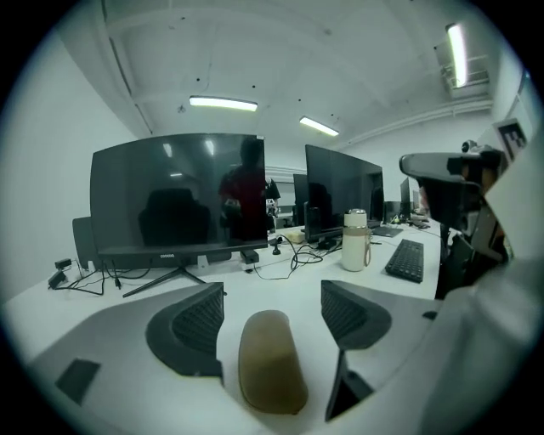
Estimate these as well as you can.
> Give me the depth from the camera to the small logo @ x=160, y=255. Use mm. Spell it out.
three hundred fourteen millimetres
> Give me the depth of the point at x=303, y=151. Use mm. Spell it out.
three thousand eight hundred seventy-eight millimetres
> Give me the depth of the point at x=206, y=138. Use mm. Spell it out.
three hundred nine millimetres
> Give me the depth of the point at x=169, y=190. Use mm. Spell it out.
two hundred ninety-six millimetres
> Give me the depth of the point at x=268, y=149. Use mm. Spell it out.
three thousand four hundred seventy-five millimetres
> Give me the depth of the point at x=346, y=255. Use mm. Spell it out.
four hundred millimetres
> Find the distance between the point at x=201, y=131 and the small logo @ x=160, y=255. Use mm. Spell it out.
three thousand nine hundred eleven millimetres
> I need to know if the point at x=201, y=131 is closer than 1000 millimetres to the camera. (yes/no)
no
